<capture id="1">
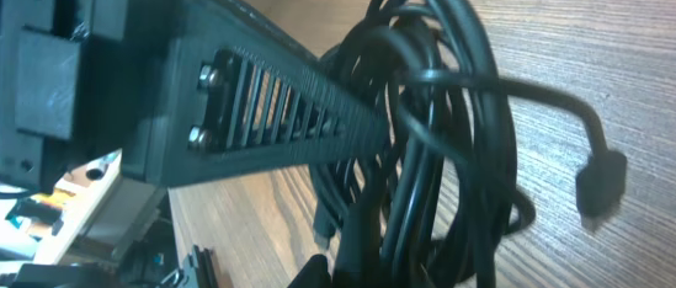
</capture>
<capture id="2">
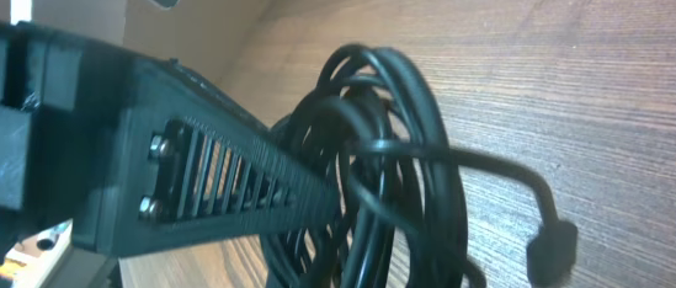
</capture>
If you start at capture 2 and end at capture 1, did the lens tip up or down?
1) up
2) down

2) down

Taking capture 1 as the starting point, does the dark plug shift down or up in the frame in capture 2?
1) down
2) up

1) down

